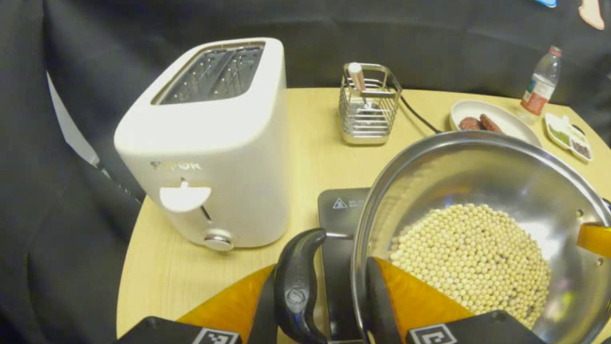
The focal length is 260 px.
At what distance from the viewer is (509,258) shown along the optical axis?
180 mm

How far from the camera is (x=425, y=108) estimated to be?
0.475 metres

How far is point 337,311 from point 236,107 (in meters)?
0.200

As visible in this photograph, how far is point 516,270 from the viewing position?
16.9 cm

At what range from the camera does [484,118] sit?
40.4cm

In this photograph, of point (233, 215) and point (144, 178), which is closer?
point (144, 178)

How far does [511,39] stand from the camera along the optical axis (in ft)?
1.316

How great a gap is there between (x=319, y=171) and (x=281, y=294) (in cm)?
25.8

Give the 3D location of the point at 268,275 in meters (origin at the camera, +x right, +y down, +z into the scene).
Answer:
(-0.022, 0.067, 0.134)

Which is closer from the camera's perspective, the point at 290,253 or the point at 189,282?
the point at 290,253

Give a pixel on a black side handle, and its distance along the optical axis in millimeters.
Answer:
(297, 289), 114 millimeters

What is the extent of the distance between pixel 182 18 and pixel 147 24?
0.076 meters

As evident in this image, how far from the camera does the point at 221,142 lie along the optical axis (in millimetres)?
154

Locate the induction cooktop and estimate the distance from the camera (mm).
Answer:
(342, 212), 248 mm

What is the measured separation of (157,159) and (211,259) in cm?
16.4

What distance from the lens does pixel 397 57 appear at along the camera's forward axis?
0.473 m

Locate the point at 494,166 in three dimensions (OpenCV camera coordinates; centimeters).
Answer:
(19.8, -0.2, 21.5)

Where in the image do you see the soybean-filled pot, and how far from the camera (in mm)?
[488,239], 200 mm

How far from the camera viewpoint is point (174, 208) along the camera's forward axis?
0.159 m

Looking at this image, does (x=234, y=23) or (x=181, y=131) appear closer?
(x=181, y=131)
